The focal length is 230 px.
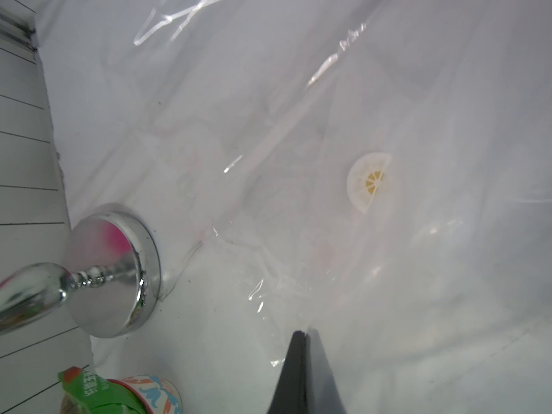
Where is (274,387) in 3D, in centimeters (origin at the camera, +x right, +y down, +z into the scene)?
(0.0, 17.1, 23.5)

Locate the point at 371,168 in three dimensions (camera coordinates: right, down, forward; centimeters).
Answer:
(8.6, -3.2, 20.1)

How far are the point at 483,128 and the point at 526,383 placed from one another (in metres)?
0.19

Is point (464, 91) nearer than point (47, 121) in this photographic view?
Yes

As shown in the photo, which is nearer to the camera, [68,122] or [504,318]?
[504,318]

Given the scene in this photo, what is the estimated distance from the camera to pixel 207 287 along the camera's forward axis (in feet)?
0.86

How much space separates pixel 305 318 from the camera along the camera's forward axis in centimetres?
22.3

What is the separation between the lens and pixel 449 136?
0.18 metres

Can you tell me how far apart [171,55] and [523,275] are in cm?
38.9

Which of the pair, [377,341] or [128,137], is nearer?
[377,341]

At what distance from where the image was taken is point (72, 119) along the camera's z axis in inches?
13.14

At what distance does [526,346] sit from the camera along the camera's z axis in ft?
0.54

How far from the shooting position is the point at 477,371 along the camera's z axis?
17.4 centimetres

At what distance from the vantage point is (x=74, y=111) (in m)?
0.33

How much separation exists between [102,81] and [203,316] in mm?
302

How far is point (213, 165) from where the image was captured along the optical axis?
0.26m

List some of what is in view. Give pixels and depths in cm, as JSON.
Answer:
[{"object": "vacuum bag", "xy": [420, 107], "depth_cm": 18.7}]

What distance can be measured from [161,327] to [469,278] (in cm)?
31.8
